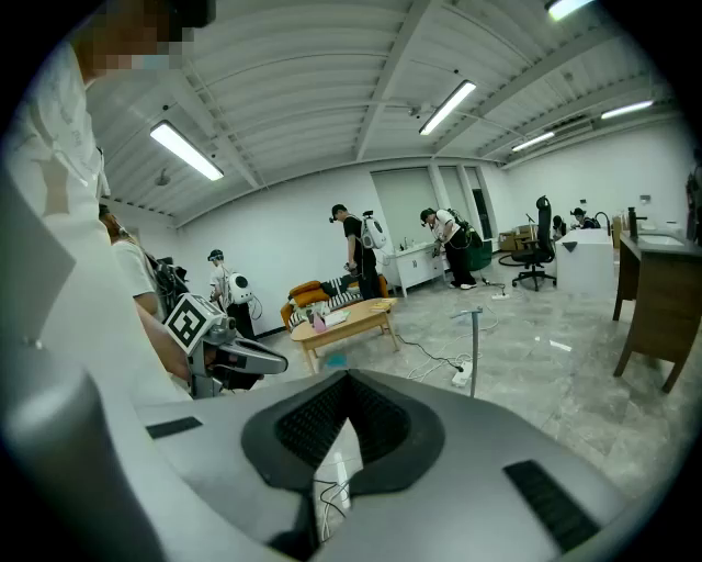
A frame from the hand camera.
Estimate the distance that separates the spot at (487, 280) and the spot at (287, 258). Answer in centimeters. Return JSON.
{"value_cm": 331.6}
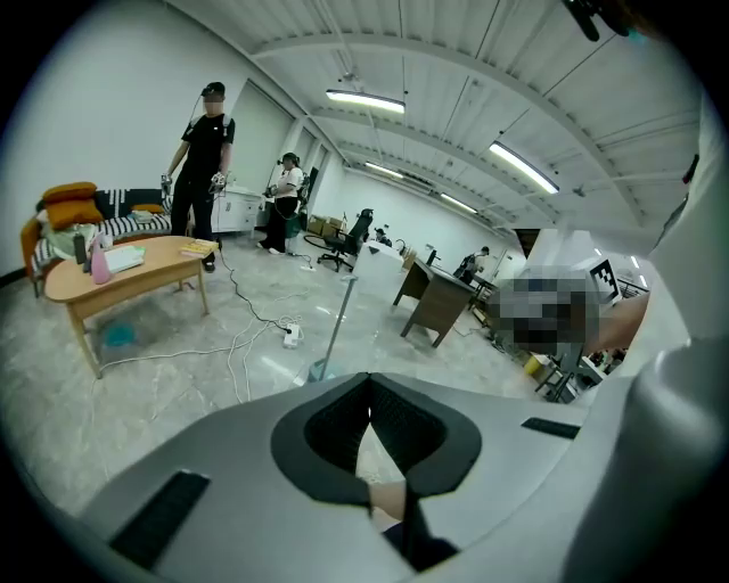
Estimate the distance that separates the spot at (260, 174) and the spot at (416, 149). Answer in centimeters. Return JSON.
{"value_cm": 330.0}
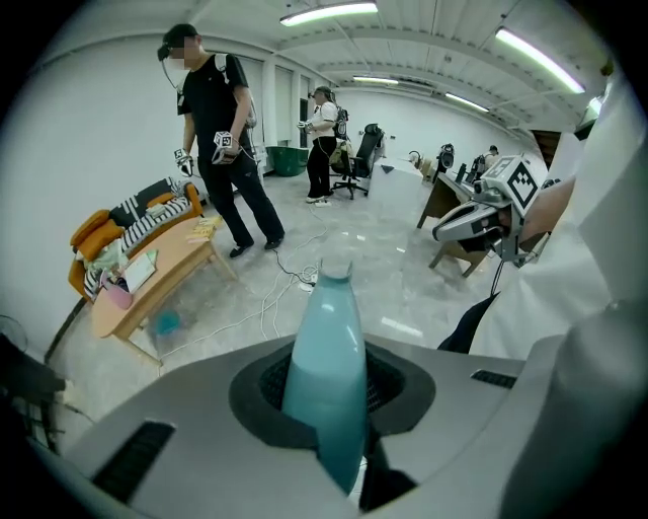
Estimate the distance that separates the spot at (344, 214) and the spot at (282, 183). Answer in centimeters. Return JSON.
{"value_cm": 157.7}
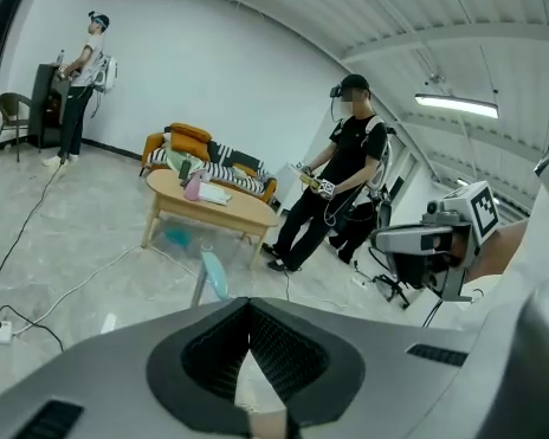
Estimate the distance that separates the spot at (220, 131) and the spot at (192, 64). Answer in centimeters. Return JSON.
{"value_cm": 106.9}
